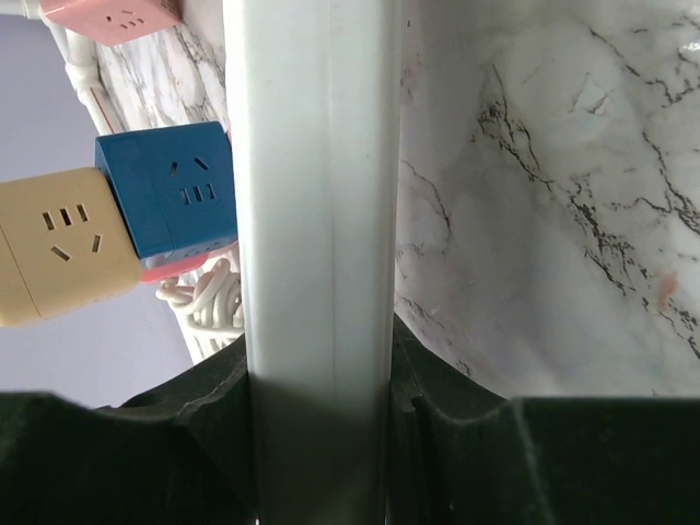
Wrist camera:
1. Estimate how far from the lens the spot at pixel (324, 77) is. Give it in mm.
The depth is 72 mm.
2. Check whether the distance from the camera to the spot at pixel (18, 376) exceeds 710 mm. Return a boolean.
False
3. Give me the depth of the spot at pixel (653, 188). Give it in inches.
The camera is 4.0 in from the spot at pixel (653, 188).
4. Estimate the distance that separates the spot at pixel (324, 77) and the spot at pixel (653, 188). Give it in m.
Just about 0.083 m.
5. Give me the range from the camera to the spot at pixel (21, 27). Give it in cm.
The spot at pixel (21, 27) sits about 65.2 cm away.
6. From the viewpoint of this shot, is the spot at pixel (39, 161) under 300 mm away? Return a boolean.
False
